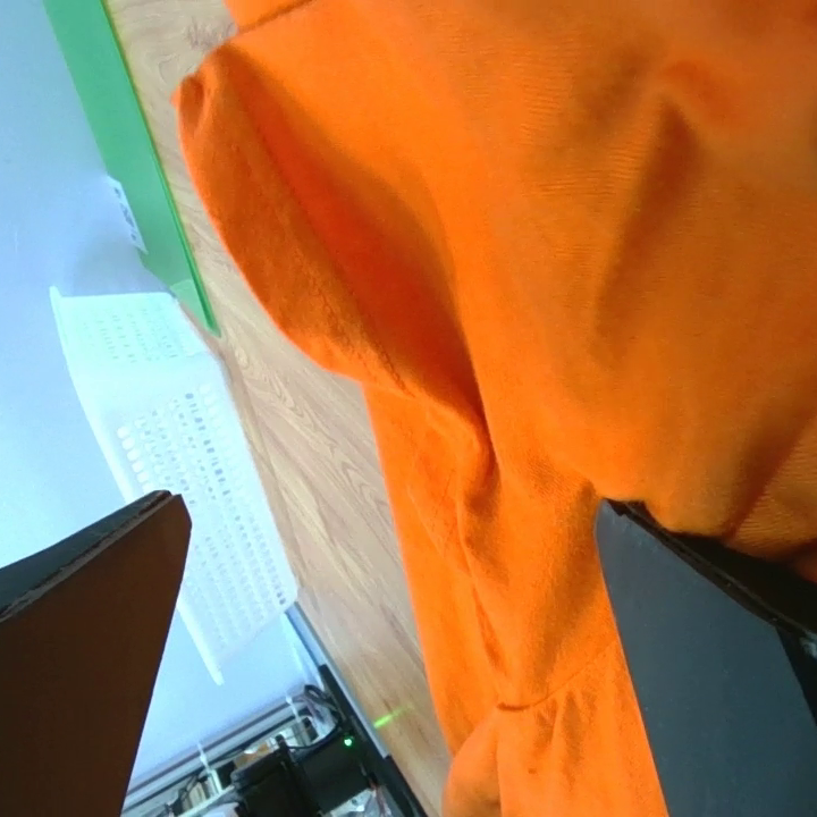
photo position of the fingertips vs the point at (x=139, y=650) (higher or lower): higher
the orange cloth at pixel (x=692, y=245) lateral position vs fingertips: 40 millimeters right
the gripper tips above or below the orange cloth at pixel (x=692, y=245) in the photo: below
